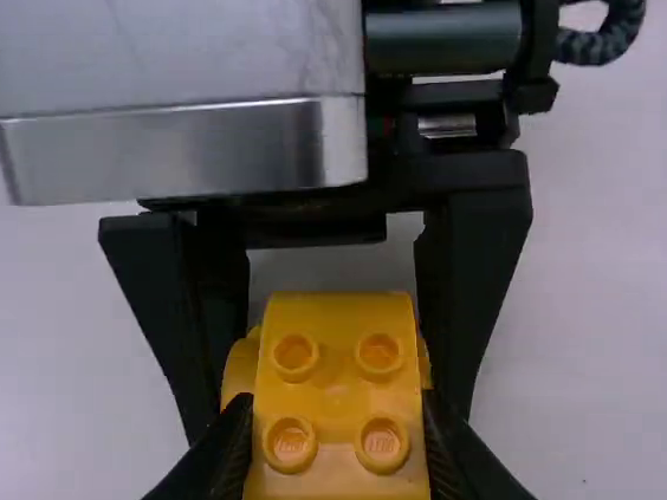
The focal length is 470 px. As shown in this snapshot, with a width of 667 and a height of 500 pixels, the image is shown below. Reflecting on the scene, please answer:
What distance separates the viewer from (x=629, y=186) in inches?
7.50

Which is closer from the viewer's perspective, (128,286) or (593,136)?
(128,286)

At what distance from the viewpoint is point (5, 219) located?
206mm

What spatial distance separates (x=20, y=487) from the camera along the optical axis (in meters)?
0.139

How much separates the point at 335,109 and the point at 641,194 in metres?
0.174

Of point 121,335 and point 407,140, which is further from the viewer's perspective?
point 121,335

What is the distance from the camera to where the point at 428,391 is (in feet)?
0.291

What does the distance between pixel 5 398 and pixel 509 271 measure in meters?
0.165

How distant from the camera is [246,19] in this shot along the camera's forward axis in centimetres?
6.3

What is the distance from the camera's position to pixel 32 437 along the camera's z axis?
14.8cm

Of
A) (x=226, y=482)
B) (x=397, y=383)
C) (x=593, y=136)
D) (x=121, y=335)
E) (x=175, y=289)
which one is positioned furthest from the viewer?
(x=593, y=136)

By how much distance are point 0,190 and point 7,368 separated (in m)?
0.097

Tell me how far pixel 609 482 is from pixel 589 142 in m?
0.145

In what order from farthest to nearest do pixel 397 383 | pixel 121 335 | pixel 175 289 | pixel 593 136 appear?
pixel 593 136 → pixel 121 335 → pixel 175 289 → pixel 397 383

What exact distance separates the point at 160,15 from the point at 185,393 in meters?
0.086

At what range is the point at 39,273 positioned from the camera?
0.186 metres

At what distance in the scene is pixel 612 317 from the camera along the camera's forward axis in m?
0.156

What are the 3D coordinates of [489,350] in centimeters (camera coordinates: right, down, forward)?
(5.2, 3.3, 15.3)

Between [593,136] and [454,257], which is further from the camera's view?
[593,136]

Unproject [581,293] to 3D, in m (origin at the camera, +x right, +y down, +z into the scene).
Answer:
(0.088, 0.016, 0.163)

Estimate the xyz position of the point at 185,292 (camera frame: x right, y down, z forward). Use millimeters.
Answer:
(-34, 10, 107)

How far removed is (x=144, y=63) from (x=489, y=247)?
0.075m

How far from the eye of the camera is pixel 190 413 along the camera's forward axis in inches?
4.61
